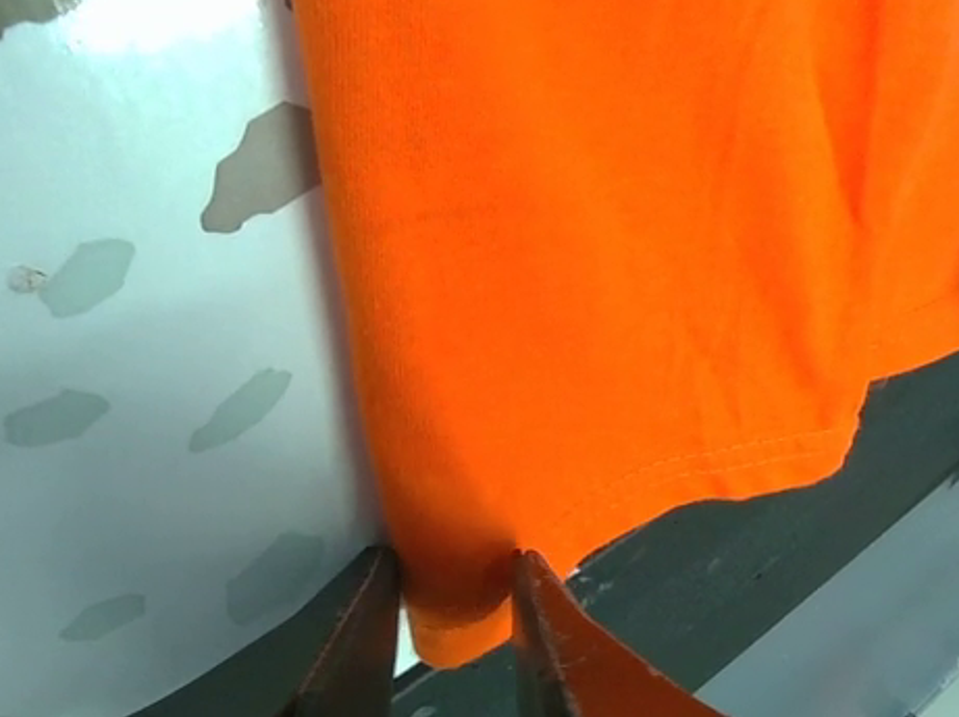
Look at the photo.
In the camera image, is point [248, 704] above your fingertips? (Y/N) N.
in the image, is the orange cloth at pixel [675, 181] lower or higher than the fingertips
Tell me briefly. The orange cloth at pixel [675, 181] is higher in the image.
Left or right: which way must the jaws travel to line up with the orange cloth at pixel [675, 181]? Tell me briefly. I'm going with right.
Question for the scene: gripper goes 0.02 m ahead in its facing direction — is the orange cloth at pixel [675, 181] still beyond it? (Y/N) Y
